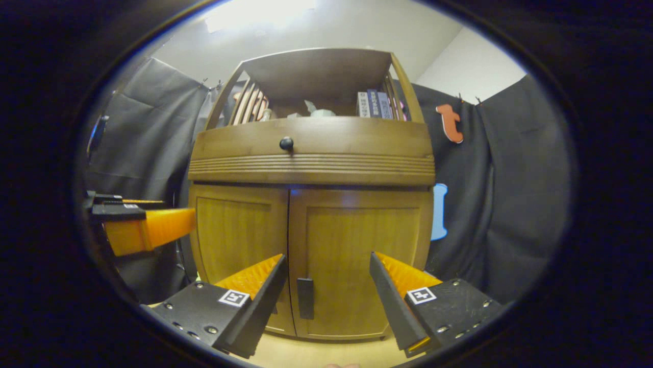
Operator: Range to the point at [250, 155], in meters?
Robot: 0.286
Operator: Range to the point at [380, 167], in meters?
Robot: 0.264
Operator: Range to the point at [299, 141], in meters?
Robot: 0.283
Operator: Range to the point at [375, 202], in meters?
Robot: 0.274
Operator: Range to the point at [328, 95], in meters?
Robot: 0.648
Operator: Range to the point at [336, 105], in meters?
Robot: 0.643
